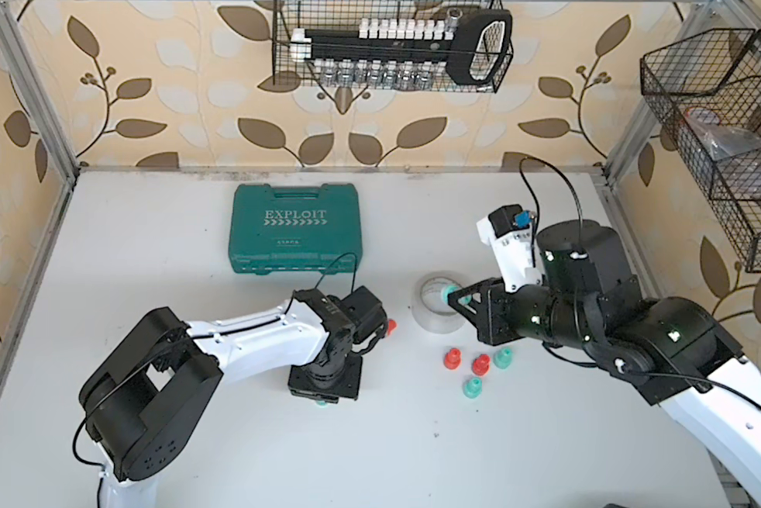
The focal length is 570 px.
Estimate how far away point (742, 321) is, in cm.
91.0
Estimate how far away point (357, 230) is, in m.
1.099
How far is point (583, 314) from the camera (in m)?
0.510
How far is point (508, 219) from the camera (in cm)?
61.7
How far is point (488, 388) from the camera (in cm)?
92.4
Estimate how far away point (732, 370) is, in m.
0.453
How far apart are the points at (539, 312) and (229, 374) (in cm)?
31.5
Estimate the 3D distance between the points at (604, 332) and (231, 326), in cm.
34.3
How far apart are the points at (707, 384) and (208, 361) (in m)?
0.401
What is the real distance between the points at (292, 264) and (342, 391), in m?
0.297
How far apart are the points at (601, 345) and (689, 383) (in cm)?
7.0
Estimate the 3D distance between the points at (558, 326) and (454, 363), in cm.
40.4
